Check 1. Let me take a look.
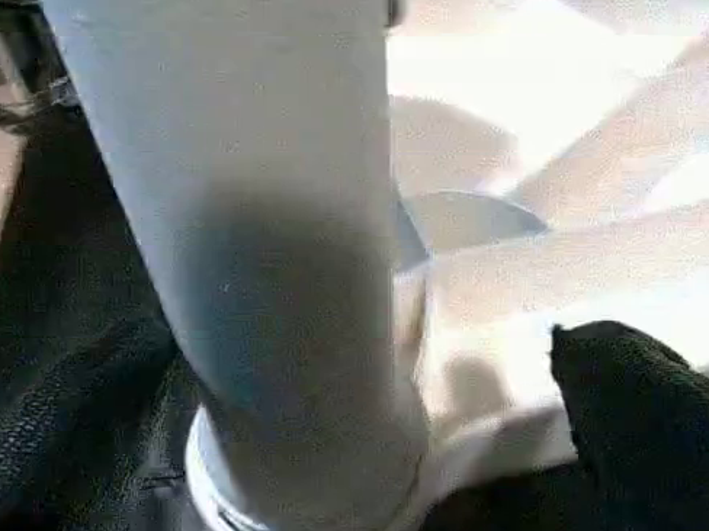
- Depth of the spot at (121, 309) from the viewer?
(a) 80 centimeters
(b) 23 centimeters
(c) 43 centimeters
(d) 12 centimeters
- b
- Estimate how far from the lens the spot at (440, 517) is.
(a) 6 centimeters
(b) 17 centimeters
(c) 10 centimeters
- b
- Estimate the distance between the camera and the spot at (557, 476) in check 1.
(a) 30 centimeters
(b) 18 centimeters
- b
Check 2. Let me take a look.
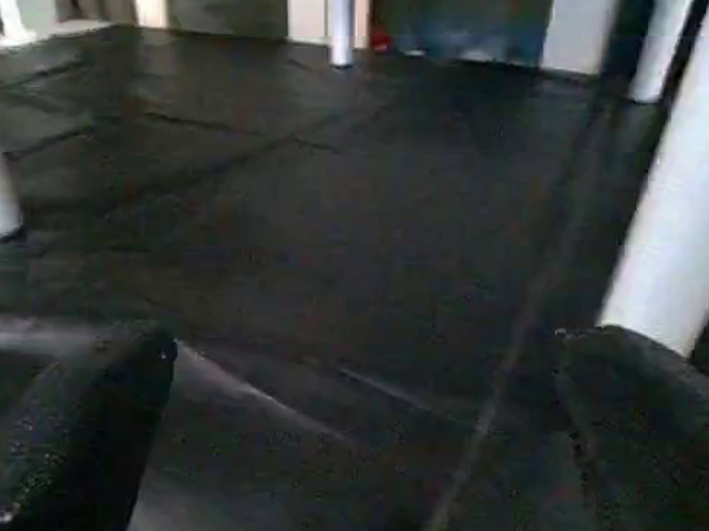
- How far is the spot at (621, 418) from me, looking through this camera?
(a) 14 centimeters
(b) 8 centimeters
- b
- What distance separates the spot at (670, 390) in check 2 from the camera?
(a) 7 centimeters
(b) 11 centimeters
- a
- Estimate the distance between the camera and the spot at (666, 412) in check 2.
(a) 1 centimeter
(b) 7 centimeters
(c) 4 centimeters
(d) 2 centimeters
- b
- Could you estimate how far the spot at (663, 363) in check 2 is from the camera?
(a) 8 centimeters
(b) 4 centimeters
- a
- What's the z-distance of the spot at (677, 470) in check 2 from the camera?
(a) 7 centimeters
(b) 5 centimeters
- a
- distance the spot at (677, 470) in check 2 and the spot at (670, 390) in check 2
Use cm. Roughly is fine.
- 1 centimeter
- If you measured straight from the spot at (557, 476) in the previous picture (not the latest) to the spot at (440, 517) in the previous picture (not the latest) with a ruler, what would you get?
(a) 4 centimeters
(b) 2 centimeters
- a
